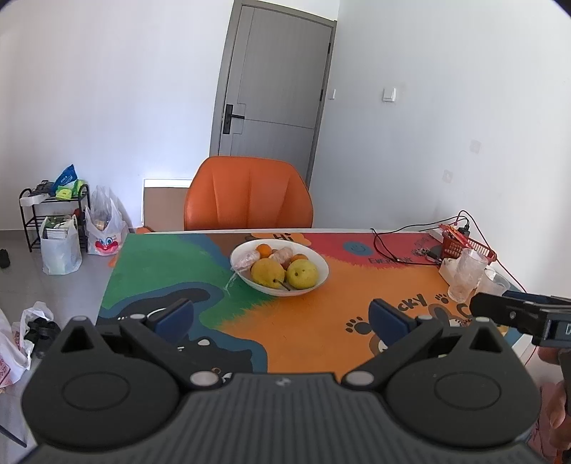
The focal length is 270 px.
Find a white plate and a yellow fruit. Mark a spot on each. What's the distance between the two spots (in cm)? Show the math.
White plate: pixel (276, 292), depth ~ 45.8 cm
Yellow fruit: pixel (302, 273), depth ~ 48.0 cm
Difference in the image plane ~ 5.6 cm
Depth difference = 48.0 - 45.8 = 2.2 cm
Straight-line distance = sqrt(difference in the image plane**2 + depth difference**2) = sqrt(5.6**2 + 2.2**2) = 6.0 cm
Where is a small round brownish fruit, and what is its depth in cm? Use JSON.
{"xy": [266, 248], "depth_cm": 57.4}
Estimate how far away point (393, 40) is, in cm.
117.0
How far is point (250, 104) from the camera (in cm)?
184.7
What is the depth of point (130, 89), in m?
1.473
